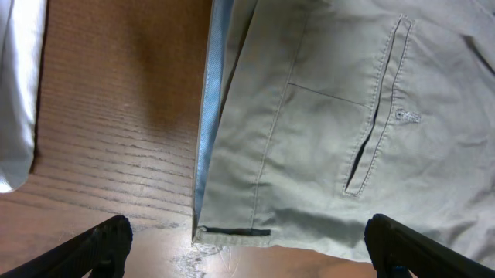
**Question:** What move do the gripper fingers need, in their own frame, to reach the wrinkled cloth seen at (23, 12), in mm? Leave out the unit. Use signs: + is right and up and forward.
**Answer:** (-129, +75, +90)

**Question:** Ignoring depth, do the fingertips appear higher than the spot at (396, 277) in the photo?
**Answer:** yes

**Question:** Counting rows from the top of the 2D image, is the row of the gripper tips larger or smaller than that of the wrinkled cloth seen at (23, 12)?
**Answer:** larger

